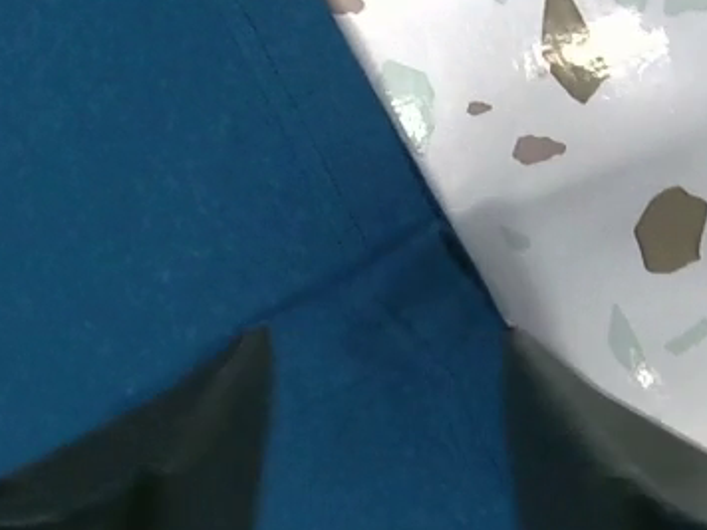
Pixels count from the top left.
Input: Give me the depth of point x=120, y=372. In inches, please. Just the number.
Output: 9.2
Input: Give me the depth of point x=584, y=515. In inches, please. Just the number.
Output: 3.3
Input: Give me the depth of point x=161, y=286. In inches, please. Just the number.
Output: 8.7
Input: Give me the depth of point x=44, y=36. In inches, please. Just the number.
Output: 8.4
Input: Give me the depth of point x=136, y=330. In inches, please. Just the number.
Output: 9.0
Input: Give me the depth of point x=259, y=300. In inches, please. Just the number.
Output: 8.2
